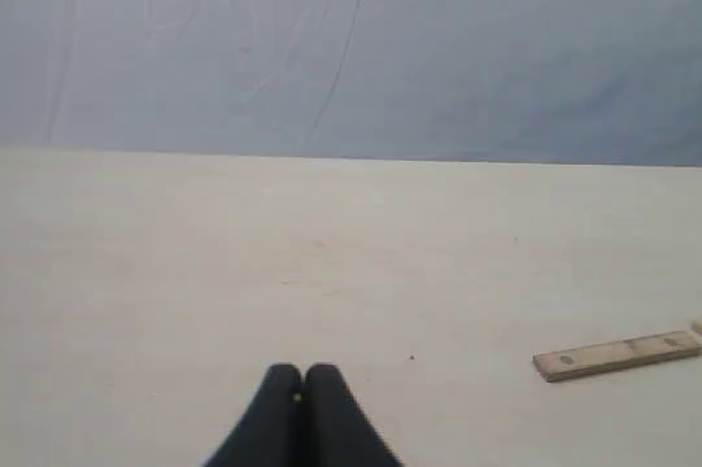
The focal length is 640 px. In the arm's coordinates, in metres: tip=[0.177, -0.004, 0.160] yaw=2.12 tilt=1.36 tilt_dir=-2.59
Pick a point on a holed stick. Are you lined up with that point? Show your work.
Holed stick: at (619, 356)
Going straight down, the gripper lands: below the image
Error right in the image ≈ 0.200 m
Error up in the image ≈ 0.218 m
Image right, in the arm's axes = (cos(yaw), sin(yaw)) = (cos(2.12), sin(2.12)) = (-0.522, 0.853)
Image up, in the arm's axes = (-sin(yaw), cos(yaw)) = (-0.853, -0.522)
Move = error right × image right + error up × image up = 0.200 × (-0.522, 0.853) + 0.218 × (-0.853, -0.522) = (-0.290, 0.057) m
New position = tip + move = (0.177, -0.004) + (-0.290, 0.057) = (-0.113, 0.053) m
Length of the move = √((-0.290)² + 0.057²) = 0.296 m
Lined up (within 0.02 m)? 0.296 ≥ 0.02, so no
